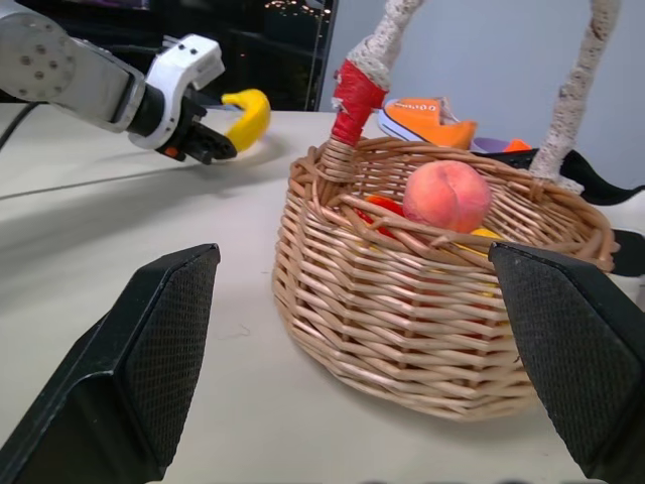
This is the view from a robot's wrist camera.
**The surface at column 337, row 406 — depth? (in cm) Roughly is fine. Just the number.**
21

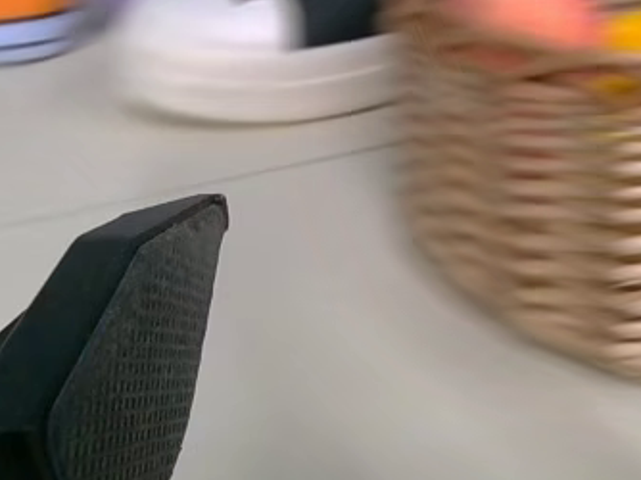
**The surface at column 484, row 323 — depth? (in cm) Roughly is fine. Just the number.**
24

